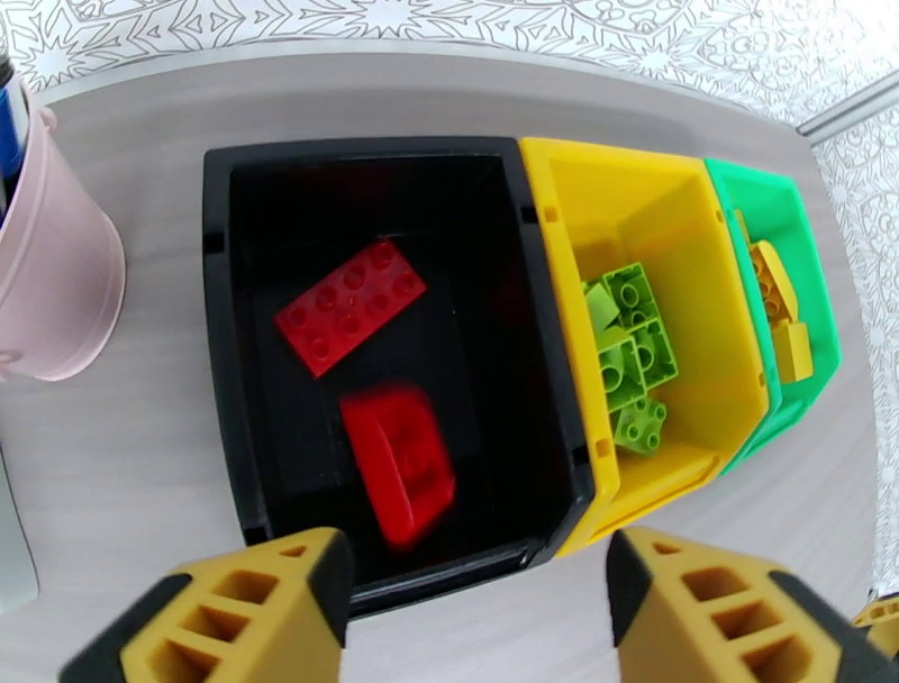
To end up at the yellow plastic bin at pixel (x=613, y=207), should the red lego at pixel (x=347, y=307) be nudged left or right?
right
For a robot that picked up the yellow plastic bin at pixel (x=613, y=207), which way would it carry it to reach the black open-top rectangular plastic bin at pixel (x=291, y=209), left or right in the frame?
left
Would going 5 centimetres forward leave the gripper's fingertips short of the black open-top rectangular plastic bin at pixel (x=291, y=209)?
yes
